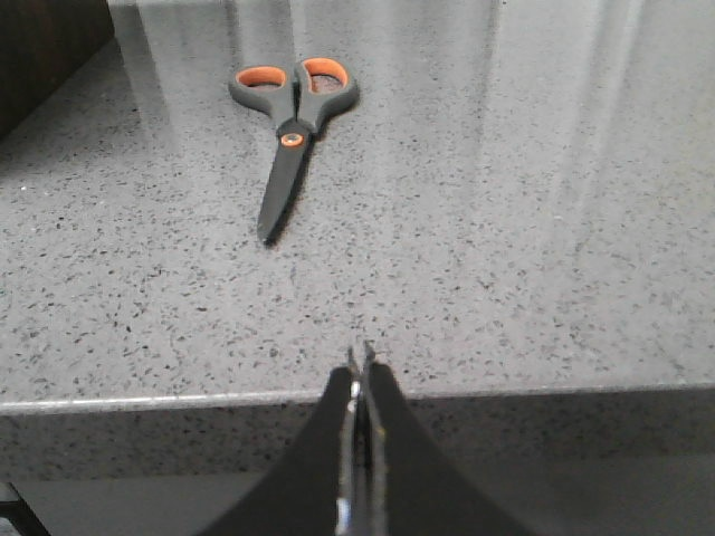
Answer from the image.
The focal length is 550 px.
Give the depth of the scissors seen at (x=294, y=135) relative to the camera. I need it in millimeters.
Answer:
Around 280mm.
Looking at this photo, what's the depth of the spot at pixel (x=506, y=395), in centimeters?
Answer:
Around 16.4cm.
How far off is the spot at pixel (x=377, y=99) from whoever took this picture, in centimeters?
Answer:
Around 34.1cm.
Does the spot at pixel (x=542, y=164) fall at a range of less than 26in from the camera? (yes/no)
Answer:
Yes.
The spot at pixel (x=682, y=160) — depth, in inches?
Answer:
Around 10.8in.
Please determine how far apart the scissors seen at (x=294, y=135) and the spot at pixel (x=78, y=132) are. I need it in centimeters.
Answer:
Around 12.5cm.
